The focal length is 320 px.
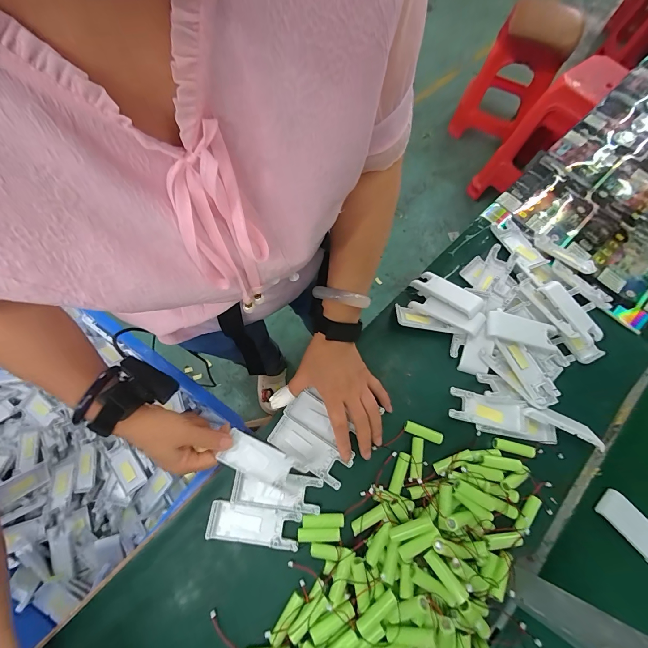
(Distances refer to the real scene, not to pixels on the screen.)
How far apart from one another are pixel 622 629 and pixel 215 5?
47.8 centimetres

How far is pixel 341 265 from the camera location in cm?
37.2

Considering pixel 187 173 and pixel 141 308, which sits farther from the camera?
pixel 141 308

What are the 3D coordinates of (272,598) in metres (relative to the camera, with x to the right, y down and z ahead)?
(-0.057, 0.302, 0.353)

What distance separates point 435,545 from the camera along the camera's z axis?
13.39 inches

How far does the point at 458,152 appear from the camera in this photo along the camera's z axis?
1715mm

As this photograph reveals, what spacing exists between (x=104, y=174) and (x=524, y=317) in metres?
0.504

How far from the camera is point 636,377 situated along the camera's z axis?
466 millimetres

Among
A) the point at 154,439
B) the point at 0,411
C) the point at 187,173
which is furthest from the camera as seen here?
the point at 0,411

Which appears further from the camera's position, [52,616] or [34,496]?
[34,496]

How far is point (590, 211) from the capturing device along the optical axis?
0.592 m

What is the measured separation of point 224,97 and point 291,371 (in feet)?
3.397

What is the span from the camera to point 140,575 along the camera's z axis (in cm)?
35.8

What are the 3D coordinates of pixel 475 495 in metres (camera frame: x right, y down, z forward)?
(0.176, 0.199, 0.372)

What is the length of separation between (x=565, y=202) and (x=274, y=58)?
655 mm

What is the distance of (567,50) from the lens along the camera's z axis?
1393 millimetres

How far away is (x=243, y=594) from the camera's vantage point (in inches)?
13.97

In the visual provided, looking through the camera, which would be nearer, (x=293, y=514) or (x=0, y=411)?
(x=293, y=514)

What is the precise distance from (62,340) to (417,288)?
44.9 cm

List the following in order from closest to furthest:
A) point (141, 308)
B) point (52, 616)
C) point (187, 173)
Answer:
point (187, 173)
point (141, 308)
point (52, 616)

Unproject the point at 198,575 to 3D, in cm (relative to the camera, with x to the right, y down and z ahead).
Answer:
(-14.1, 28.3, 36.2)

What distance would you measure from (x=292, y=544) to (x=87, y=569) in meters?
0.416

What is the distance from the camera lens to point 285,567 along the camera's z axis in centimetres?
36.4
